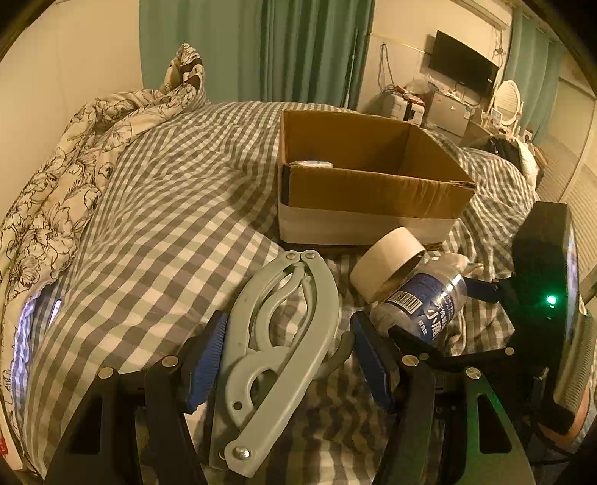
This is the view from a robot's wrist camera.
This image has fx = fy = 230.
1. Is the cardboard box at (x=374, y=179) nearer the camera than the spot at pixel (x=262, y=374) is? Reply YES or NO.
NO
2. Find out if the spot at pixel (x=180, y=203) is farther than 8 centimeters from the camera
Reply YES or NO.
YES
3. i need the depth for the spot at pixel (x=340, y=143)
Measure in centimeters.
34.4 centimeters
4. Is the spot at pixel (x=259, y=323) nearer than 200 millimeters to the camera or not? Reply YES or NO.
YES
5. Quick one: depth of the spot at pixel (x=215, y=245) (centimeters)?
16.3 centimeters
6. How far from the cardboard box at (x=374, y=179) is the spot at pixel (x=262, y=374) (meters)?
0.170 meters
